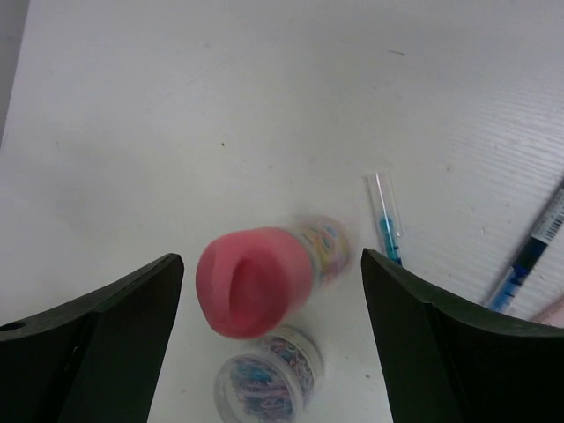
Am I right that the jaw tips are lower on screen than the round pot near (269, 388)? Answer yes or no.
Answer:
no
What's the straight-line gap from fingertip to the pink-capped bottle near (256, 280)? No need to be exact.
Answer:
approx. 2 cm
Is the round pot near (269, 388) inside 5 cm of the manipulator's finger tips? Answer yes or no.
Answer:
no
